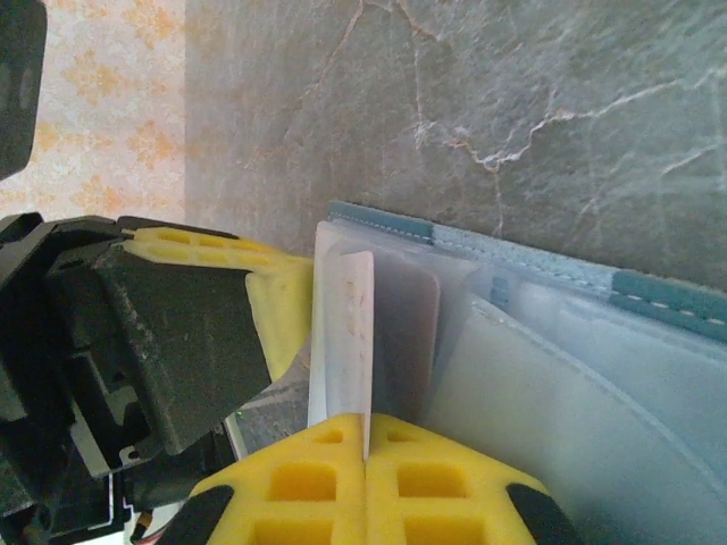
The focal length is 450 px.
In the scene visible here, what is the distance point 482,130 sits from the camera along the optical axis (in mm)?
86

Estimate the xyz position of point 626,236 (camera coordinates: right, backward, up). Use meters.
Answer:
(0.036, -0.062, 0.004)

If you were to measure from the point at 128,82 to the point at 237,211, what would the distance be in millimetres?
365

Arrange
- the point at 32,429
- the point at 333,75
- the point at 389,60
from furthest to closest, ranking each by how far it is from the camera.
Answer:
1. the point at 333,75
2. the point at 389,60
3. the point at 32,429

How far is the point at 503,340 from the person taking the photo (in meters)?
0.08

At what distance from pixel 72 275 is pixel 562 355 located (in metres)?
0.11

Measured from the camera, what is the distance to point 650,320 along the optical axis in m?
0.06

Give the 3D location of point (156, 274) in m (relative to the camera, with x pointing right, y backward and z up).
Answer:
(-0.052, -0.109, -0.001)

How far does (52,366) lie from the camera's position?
0.11 m

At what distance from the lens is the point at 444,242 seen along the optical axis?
97 millimetres

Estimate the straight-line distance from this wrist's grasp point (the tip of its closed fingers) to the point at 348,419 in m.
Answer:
0.01

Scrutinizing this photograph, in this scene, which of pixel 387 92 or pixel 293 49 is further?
pixel 293 49

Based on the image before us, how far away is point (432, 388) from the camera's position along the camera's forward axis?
0.327 ft

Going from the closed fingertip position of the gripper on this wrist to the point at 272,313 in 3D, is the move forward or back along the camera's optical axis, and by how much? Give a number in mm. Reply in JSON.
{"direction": "forward", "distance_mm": 34}

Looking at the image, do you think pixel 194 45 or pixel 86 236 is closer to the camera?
pixel 86 236

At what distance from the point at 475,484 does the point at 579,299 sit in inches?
1.26

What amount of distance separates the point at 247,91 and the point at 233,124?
3.8cm

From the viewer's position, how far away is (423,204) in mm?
104

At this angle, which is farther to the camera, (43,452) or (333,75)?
(333,75)

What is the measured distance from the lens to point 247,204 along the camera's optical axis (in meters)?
0.26

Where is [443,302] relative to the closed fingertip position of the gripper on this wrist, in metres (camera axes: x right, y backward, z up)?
(0.016, -0.002, 0.028)

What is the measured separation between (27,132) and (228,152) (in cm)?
18.3

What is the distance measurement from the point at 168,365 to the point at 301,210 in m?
0.08

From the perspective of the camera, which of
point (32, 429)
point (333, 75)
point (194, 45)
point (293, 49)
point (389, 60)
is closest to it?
point (32, 429)

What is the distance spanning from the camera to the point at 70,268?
0.11m

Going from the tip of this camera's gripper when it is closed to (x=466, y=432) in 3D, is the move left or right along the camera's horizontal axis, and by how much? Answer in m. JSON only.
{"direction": "right", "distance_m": 0.020}

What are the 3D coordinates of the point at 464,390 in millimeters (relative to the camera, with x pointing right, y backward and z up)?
(20, -91, -25)
